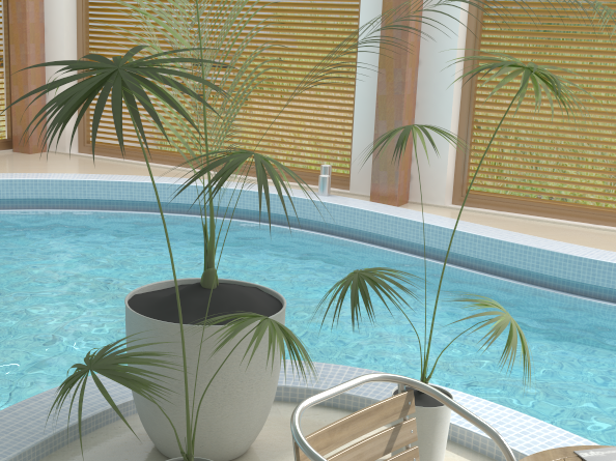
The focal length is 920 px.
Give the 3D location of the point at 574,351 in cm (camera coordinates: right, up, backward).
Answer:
(173, -79, -605)

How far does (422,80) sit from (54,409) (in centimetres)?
606

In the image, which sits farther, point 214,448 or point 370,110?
point 370,110

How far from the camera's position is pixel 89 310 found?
639 cm

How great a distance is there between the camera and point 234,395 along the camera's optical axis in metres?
3.56

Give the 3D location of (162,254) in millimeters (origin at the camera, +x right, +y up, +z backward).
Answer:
(-1271, -208, -7975)

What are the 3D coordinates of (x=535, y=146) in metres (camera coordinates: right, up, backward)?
(4.00, 1.47, -16.33)

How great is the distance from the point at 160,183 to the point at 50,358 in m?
4.22

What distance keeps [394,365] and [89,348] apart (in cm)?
189

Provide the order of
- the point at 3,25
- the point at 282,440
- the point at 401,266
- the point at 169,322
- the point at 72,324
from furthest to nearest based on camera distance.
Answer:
1. the point at 3,25
2. the point at 401,266
3. the point at 72,324
4. the point at 282,440
5. the point at 169,322

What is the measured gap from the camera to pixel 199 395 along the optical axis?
3.52 metres

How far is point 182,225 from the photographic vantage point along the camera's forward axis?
9109 millimetres

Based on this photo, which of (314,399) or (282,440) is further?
(282,440)

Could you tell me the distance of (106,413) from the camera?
4019 millimetres

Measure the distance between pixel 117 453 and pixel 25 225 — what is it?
5471 mm

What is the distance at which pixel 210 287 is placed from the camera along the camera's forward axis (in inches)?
146

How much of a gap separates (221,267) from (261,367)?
4073mm

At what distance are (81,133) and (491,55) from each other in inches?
209

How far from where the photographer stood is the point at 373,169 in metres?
9.22

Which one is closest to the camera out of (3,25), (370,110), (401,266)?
(401,266)

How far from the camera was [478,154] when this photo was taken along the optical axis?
54.0ft

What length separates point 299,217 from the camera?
909 centimetres

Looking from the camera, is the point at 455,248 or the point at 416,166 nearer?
the point at 455,248
